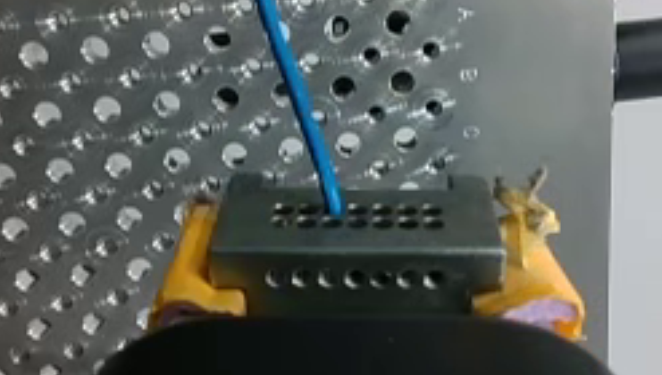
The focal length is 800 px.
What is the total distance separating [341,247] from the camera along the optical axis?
0.119 m

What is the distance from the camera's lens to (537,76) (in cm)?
29.4

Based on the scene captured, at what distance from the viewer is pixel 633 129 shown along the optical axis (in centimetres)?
36.0

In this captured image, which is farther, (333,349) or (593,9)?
(593,9)

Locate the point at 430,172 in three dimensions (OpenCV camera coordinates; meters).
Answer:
(0.038, -0.006, 0.306)

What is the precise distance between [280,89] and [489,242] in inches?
7.35

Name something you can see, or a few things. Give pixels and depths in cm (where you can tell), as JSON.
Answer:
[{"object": "grey connector", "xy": [352, 245], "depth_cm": 11.9}, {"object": "blue cable", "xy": [277, 30]}]

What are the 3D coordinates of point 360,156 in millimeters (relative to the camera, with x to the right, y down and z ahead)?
(11, -12, 303)

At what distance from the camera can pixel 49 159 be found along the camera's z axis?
0.300m

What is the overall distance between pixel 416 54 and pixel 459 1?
2.4cm

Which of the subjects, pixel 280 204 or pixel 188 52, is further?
pixel 188 52

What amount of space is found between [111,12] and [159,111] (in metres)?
0.037

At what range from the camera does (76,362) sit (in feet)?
1.085

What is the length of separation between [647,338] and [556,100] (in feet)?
0.562

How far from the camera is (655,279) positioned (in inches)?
15.39

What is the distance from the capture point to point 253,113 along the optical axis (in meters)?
0.295

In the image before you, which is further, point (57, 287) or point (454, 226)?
point (57, 287)

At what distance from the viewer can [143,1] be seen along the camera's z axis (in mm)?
278
